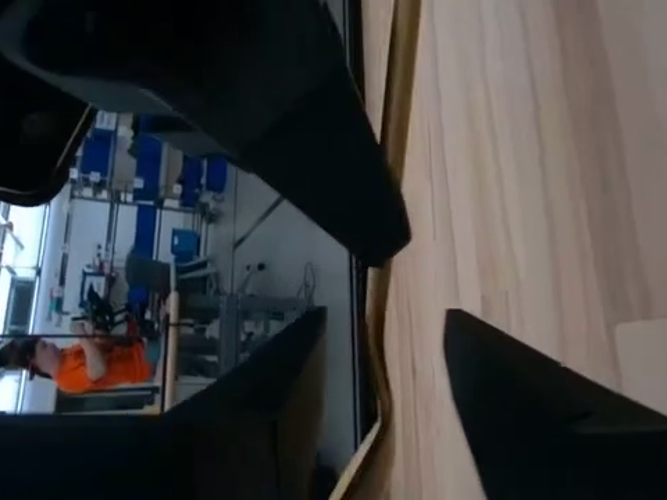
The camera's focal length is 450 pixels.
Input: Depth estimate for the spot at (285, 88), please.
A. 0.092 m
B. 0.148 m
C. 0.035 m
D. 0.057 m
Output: A
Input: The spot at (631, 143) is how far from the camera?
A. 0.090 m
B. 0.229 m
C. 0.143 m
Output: B
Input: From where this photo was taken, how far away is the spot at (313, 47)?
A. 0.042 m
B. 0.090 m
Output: B
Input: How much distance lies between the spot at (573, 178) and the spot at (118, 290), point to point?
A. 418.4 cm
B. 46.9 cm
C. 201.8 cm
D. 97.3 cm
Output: A
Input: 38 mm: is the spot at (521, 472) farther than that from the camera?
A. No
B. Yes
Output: B
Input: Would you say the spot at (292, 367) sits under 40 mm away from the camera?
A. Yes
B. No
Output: B
